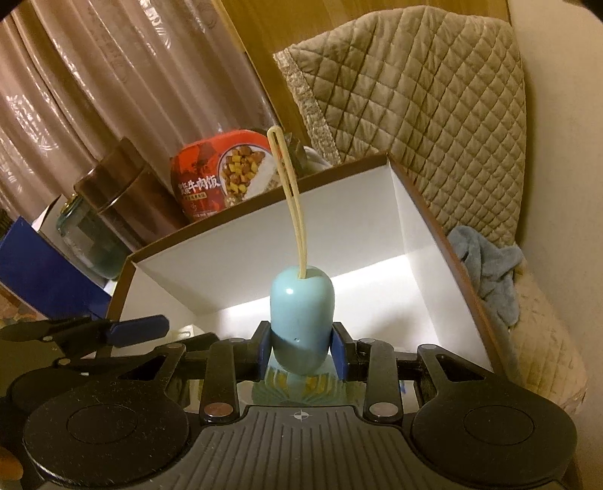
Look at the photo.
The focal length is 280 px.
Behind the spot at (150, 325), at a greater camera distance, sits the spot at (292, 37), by 11 centimetres.
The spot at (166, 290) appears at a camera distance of 27 centimetres.
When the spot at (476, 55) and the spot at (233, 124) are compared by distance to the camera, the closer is the spot at (476, 55).
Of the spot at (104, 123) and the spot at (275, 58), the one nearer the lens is the spot at (275, 58).
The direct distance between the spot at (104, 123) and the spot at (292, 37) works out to 115 centimetres.
